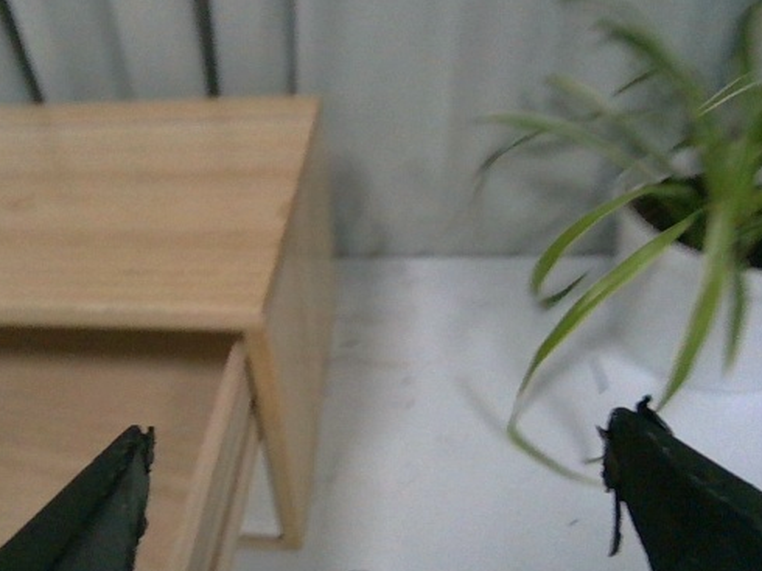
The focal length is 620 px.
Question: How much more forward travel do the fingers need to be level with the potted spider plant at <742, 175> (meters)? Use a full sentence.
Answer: The forward offset of the potted spider plant at <742, 175> from the gripper's fingertips along the gripper's pointing direction is 0.318 meters.

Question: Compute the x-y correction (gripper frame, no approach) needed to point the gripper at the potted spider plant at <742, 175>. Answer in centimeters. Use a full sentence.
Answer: In the end effector's frame, pointing the fingers straight at the potted spider plant at <742, 175> calls for a shift of 28.6 centimeters to the right and 6.8 centimeters down.

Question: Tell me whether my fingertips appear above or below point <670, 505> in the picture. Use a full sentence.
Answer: The fingertips appear above point <670, 505> in the picture.

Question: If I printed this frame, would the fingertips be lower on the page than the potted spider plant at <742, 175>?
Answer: Yes.

